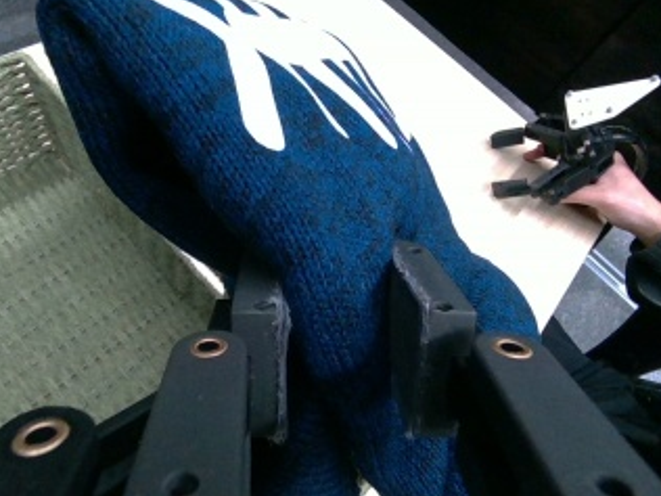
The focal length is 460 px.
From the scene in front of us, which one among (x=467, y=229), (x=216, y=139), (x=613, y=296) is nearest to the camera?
(x=216, y=139)

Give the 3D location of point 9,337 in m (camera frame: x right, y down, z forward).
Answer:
(-0.247, 0.069, 0.328)

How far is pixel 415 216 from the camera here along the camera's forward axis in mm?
136

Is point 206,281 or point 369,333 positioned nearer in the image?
point 369,333

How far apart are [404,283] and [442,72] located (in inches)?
26.06

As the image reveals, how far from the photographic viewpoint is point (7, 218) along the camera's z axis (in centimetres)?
36.6

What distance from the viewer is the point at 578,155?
53.8 centimetres

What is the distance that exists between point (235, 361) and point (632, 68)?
1531 mm

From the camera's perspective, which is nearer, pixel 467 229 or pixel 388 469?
pixel 388 469

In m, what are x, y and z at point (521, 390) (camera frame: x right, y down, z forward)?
(0.025, 0.019, 0.063)

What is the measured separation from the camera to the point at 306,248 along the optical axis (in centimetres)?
8.5

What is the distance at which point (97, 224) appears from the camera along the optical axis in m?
0.39

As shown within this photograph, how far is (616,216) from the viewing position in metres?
0.58

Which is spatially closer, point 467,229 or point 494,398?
point 494,398

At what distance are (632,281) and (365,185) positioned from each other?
612 mm

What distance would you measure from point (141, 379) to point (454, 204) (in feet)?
1.31

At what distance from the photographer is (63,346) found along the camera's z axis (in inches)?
13.33

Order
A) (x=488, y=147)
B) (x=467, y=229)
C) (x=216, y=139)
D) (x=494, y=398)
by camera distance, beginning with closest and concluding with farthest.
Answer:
(x=494, y=398) < (x=216, y=139) < (x=467, y=229) < (x=488, y=147)

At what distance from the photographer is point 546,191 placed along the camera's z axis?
0.55 m

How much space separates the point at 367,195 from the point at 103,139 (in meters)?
0.06

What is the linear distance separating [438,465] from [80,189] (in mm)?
406

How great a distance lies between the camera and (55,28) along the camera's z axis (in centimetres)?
8.4

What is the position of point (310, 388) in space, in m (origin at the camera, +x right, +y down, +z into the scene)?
(-0.004, 0.029, 0.094)
